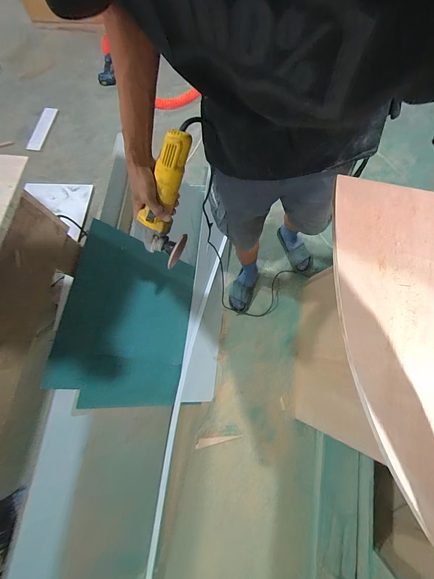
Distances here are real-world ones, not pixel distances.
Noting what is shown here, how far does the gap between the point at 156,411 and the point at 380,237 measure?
96.2 centimetres

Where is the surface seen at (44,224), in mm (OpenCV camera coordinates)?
(-438, -166, 650)

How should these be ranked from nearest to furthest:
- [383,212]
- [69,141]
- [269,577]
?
[383,212]
[269,577]
[69,141]

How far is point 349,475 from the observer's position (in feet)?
3.057

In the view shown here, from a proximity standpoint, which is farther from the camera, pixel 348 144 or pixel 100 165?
pixel 100 165

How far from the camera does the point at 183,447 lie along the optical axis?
108.2 centimetres

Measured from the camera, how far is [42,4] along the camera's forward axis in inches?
62.50

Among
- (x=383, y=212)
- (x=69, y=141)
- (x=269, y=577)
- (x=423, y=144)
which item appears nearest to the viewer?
(x=383, y=212)

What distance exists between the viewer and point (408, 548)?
0.908m

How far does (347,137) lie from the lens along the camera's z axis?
43.5cm

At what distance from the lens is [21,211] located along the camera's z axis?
57.4cm

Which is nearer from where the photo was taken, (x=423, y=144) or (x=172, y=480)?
(x=172, y=480)

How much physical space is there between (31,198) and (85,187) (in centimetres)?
102.7

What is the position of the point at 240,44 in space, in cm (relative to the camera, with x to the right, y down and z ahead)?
(2.3, -24.3, 25.4)

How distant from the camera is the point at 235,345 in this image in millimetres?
1229

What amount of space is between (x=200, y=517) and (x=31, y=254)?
44.36 inches

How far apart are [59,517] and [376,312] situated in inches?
39.28

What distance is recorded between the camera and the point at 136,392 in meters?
0.943

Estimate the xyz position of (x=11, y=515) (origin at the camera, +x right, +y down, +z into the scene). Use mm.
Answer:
(-900, 993, 1122)

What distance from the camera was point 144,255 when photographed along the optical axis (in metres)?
1.030

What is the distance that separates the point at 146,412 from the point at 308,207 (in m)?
0.912

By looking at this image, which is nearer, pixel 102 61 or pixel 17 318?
pixel 17 318

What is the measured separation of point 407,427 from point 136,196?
611mm
